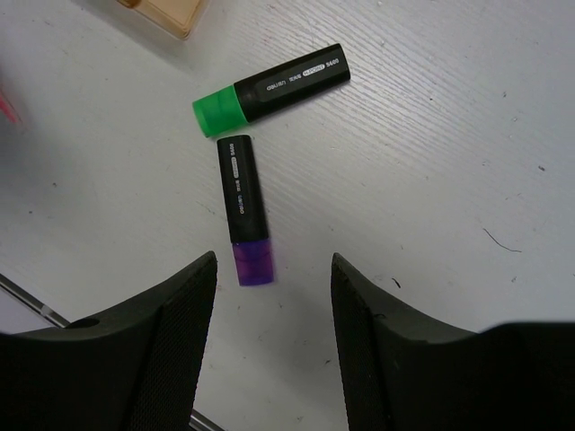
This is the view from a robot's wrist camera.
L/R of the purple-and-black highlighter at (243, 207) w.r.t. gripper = left
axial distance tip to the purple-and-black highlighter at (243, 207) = 8 cm
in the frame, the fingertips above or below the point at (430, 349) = above
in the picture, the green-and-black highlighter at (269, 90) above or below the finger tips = above
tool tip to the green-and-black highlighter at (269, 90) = 13 cm
